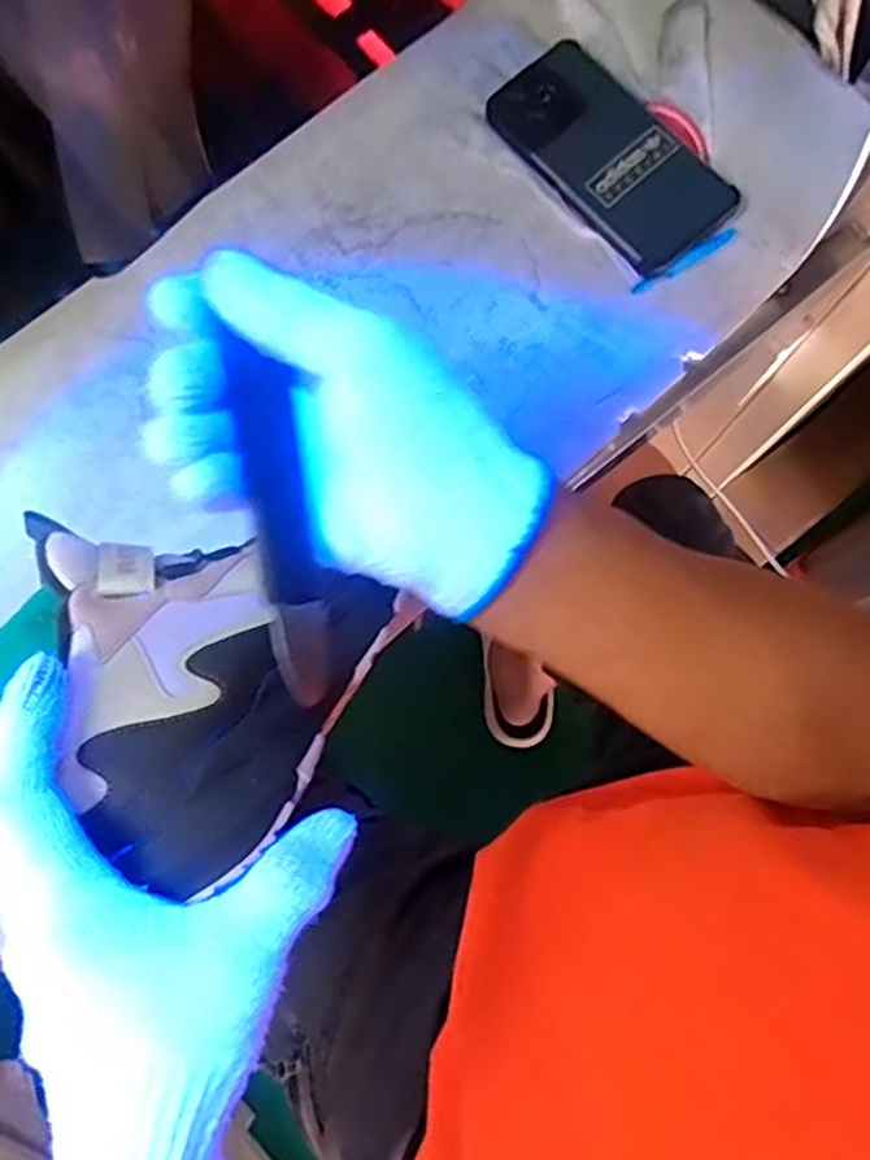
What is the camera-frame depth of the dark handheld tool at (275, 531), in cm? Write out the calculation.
Edges: (248, 341), (321, 704)
True size parallel to the image plane: about 14.2 cm
Apparent size = sqrt((321 - 248)^2 + (704 - 341)^2) = 370 px
Focal length: about 800 px
Depth = focal length * true size / apparent size = 800 * 14.2 / 370 = 30.7 cm
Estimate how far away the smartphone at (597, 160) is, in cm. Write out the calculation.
Edges: (524, 69), (701, 246)
True size parallel to the image plane: about 16.0 cm
Apparent size = sqrt((701 - 524)^2 + (246 - 69)^2) = 250 px
Depth = focal length * true size / apparent size = 800 * 16.0 / 250 = 51.2 cm
